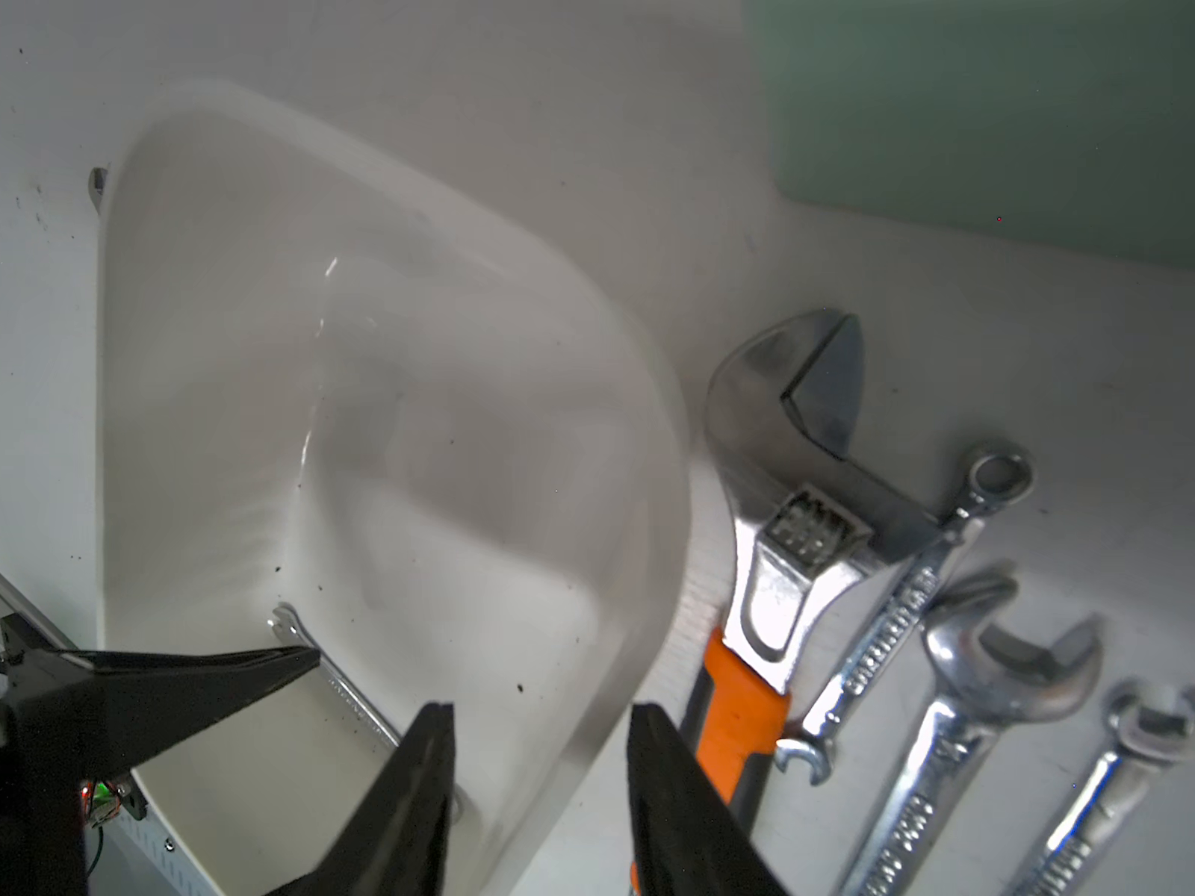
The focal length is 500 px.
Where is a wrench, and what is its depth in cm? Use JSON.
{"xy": [998, 477], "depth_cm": 10.7}
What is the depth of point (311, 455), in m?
0.199
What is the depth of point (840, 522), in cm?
11.3
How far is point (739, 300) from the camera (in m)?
0.122
